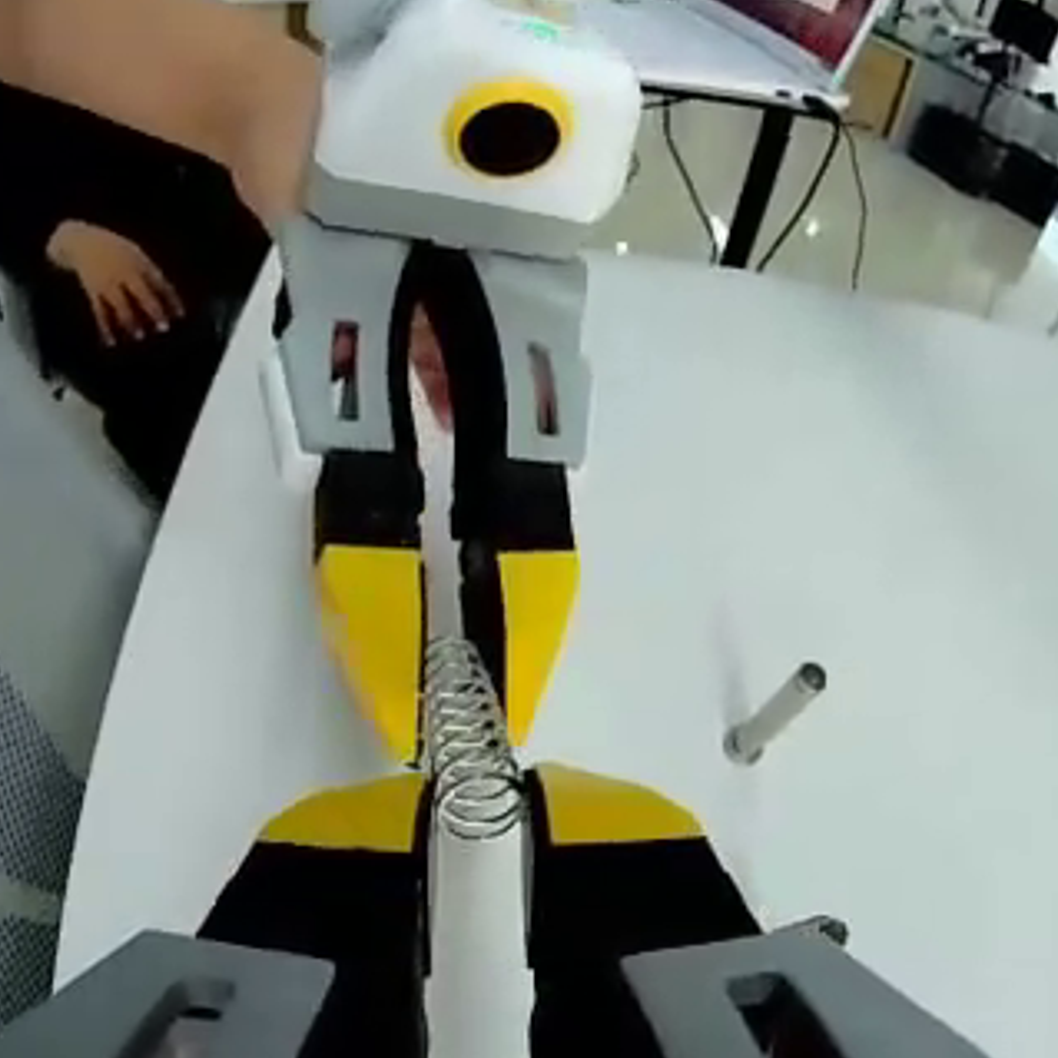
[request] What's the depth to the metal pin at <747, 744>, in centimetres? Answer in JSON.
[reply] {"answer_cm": 23.0}
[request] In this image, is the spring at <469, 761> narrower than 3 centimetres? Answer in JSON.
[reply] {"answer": true}
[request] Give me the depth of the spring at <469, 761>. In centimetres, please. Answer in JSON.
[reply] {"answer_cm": 12.3}
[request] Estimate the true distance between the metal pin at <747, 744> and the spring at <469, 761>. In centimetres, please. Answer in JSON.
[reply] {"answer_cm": 15.7}
